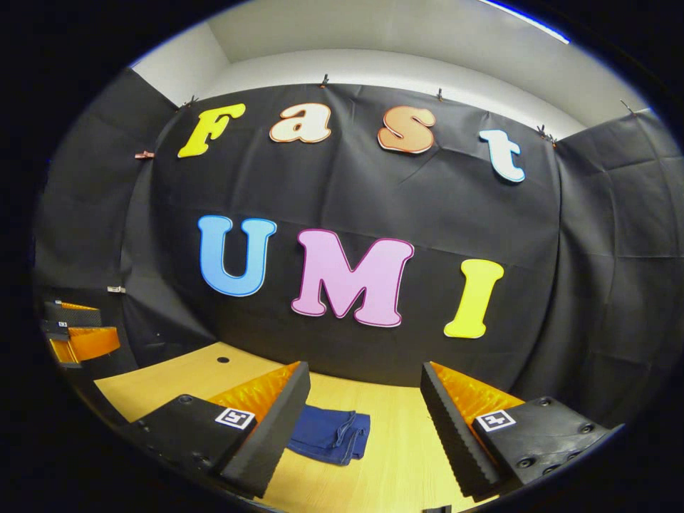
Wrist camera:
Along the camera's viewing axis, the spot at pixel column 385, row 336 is 71.7 cm out.
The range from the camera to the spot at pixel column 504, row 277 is 65.7 cm.
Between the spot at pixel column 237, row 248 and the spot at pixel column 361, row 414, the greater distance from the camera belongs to the spot at pixel column 237, row 248.
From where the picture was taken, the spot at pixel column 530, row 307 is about 63.3 cm away.
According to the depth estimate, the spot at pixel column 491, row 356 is 65.0 cm from the camera.
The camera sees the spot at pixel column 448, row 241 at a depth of 68.7 cm.
